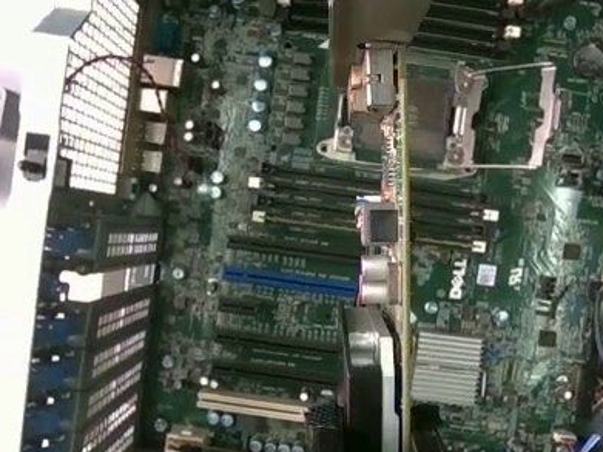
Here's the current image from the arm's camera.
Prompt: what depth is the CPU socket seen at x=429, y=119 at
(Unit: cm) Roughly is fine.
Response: Approx. 39 centimeters

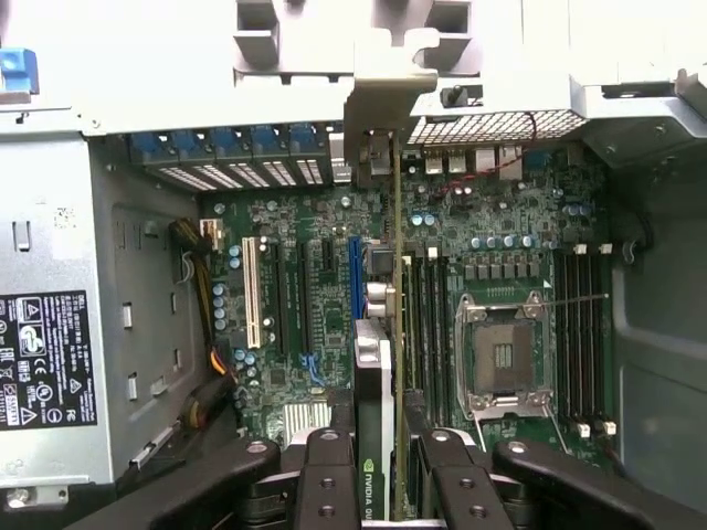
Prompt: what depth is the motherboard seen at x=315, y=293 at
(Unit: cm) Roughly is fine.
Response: Approx. 35 centimeters

